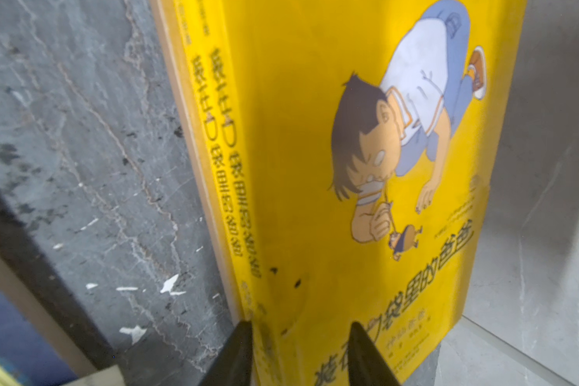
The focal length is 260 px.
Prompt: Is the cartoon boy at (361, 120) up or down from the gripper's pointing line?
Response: up

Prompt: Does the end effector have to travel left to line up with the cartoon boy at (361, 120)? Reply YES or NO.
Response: NO

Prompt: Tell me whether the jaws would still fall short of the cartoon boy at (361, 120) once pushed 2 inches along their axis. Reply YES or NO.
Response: NO

